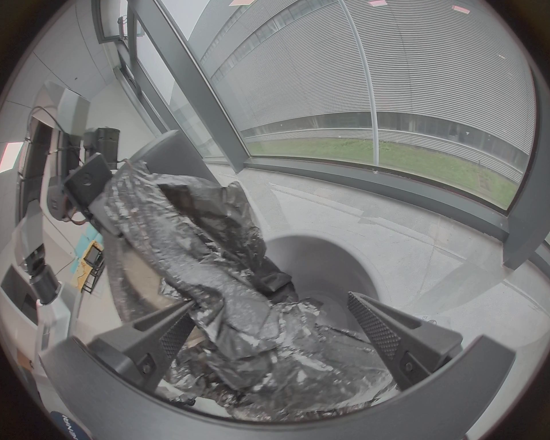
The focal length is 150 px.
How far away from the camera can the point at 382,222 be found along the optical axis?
1.305 feet

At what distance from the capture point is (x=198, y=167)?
35.8 cm

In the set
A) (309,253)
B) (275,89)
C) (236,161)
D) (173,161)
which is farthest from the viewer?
(236,161)

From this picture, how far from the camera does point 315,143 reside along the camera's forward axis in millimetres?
616

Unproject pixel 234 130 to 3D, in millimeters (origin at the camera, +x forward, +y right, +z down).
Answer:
(936, -287, -633)

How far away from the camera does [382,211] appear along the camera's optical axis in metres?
0.42

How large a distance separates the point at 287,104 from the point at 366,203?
516 mm

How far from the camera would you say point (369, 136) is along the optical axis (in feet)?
1.38

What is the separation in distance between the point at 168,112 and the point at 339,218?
269.4cm

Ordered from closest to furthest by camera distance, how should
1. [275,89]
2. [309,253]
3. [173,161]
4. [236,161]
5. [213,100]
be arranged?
[309,253]
[173,161]
[275,89]
[213,100]
[236,161]

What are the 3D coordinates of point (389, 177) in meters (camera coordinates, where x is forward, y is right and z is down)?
(0.433, 0.403, -0.149)

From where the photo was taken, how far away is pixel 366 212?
0.44 meters

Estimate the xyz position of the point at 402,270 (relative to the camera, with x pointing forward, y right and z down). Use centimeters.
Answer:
(29.2, 31.9, 12.5)

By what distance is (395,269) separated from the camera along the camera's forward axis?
11.85 inches

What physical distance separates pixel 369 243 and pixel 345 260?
278mm

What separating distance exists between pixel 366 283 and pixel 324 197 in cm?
46.6

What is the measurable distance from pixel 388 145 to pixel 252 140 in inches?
31.71

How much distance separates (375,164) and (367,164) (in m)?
0.03

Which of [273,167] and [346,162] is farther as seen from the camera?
[273,167]

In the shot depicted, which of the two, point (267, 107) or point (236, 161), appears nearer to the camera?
point (267, 107)

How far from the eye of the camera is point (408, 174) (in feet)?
1.28

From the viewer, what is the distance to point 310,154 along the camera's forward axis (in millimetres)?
688

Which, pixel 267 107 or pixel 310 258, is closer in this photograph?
pixel 310 258
